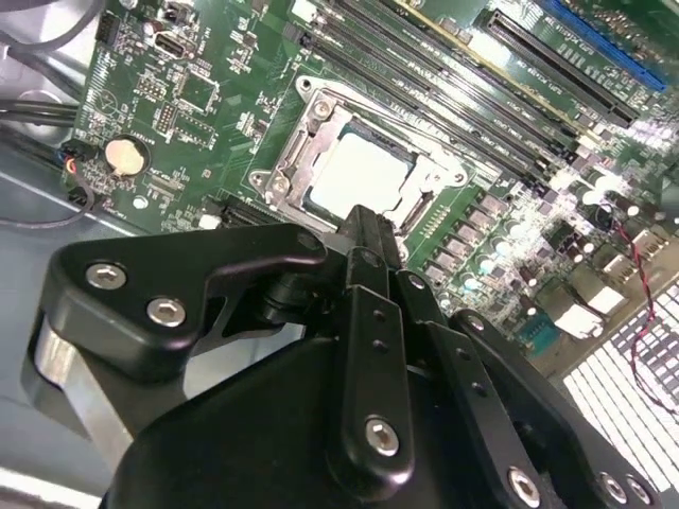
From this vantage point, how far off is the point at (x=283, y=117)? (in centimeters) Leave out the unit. 21.6
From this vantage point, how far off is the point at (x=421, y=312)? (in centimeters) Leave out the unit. 11.1
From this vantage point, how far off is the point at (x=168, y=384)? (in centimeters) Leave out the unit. 7.0
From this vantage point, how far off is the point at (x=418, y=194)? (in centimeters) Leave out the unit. 22.9
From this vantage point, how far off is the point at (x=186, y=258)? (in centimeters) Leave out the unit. 8.4
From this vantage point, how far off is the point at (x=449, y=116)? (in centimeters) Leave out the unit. 21.3
